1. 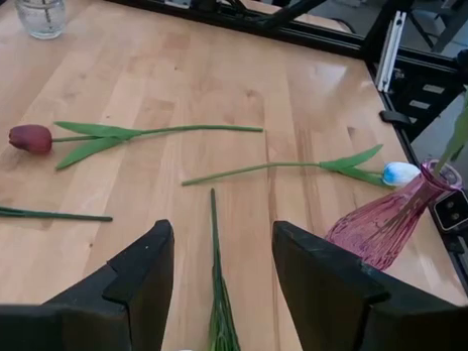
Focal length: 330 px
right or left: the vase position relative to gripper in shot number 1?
Right

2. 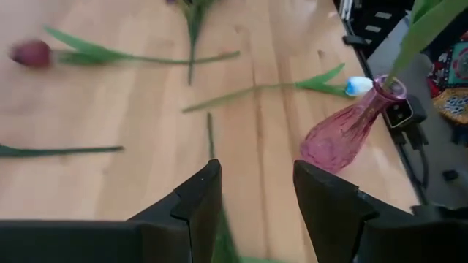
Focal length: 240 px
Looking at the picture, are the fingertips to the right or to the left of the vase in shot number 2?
Left

